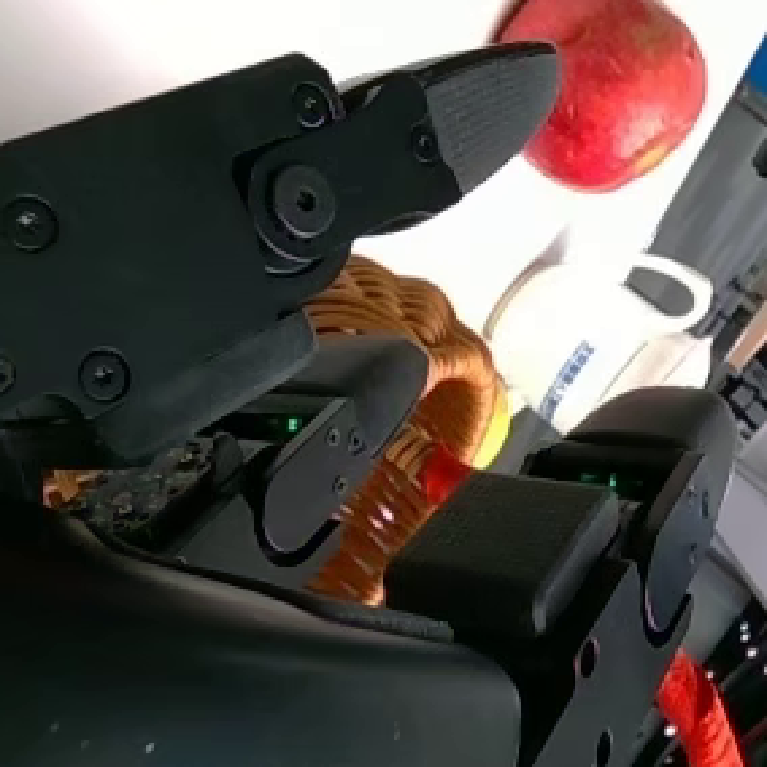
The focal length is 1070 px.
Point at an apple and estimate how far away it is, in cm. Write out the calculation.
Pixel: (630, 103)
Opposite edges: (520, 6), (667, 153)
Apparent span = sqrt((667 - 520)^2 + (153 - 6)^2) = 208 px
True span ≈ 7.7 cm
Depth = focal length * true span / apparent span = 1070 * 7.7 / 208 = 39.6 cm
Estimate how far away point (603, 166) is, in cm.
40.4
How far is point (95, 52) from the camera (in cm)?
23.3
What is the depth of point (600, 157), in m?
0.399
